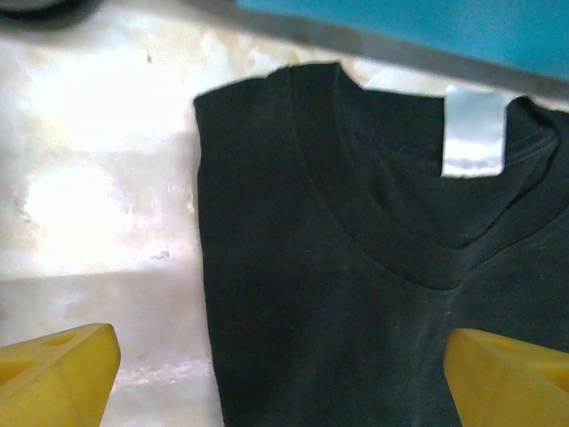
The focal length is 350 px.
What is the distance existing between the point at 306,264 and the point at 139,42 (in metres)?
0.119

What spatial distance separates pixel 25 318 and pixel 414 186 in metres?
0.178

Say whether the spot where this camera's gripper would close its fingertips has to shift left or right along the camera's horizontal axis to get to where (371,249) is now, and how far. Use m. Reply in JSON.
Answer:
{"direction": "right", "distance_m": 0.041}

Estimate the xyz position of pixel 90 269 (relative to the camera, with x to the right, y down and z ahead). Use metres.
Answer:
(-0.079, 0.022, 0.145)

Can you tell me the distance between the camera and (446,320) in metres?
0.183

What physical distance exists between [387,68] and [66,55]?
0.152 m

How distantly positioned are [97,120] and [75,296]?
7.3 centimetres

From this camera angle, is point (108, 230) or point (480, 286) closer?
point (108, 230)

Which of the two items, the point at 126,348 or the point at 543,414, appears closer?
the point at 543,414

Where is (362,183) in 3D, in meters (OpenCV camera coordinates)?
(0.037, -0.014, 0.154)

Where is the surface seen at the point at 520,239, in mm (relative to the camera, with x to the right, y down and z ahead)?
(135, 13, 193)

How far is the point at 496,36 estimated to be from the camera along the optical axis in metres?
0.159

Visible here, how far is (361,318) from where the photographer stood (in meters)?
0.166

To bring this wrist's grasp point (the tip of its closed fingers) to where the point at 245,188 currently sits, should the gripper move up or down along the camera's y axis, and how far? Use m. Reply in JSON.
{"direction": "up", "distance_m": 0.047}

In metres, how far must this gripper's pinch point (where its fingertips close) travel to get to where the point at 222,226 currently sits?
0.073

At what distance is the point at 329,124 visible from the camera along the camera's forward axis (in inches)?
5.94

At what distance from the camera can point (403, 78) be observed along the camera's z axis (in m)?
0.191

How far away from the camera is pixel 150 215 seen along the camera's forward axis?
0.498ft

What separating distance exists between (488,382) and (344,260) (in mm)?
85

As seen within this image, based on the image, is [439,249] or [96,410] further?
[439,249]

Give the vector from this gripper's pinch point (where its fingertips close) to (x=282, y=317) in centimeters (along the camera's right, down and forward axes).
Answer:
(0.1, 1.2, 6.7)

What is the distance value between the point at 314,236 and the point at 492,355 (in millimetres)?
88

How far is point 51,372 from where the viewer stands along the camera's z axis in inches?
2.68

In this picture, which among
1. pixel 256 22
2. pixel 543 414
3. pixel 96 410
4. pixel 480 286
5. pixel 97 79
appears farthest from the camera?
pixel 480 286

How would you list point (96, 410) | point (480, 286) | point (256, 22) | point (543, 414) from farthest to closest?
point (480, 286)
point (256, 22)
point (96, 410)
point (543, 414)

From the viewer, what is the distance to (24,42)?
0.133 metres

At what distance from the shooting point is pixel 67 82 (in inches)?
5.45
